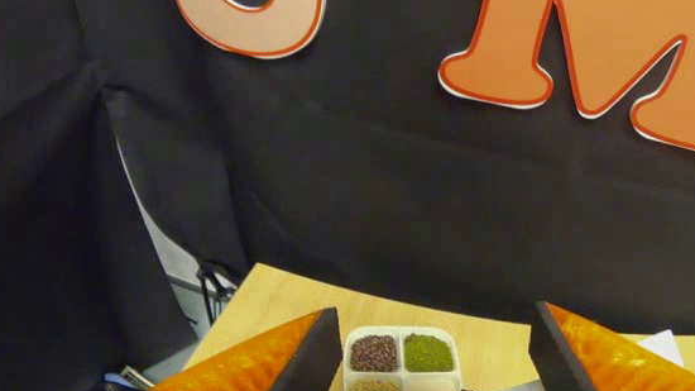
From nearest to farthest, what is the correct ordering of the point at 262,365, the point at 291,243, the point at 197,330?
the point at 262,365, the point at 291,243, the point at 197,330

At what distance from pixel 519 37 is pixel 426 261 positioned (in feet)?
1.34

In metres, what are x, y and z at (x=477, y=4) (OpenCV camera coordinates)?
(0.117, -0.206, 0.330)

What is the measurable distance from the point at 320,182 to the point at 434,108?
244mm

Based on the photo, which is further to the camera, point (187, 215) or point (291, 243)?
point (187, 215)

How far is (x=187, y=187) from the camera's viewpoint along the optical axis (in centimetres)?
85.0

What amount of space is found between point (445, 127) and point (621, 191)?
0.23 metres

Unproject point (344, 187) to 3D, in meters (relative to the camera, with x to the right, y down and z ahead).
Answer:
(-0.005, -0.012, 0.595)

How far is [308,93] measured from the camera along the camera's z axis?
50.8 centimetres

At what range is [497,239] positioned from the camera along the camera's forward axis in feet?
1.73

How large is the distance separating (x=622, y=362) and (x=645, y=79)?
0.35m

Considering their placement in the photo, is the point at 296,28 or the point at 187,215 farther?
the point at 187,215

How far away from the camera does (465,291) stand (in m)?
0.63

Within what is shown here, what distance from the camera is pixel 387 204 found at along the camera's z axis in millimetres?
573

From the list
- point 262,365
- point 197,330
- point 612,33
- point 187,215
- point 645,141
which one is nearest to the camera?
point 262,365

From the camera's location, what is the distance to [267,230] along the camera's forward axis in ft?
2.69

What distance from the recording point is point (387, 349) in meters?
0.54

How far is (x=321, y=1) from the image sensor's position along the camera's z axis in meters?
0.40

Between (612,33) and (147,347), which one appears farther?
(147,347)

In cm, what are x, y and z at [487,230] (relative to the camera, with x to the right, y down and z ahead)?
(18.8, 5.7, 52.5)

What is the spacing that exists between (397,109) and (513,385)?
1.505 feet

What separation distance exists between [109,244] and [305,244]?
0.47 m

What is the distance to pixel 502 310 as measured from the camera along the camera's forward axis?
634 mm
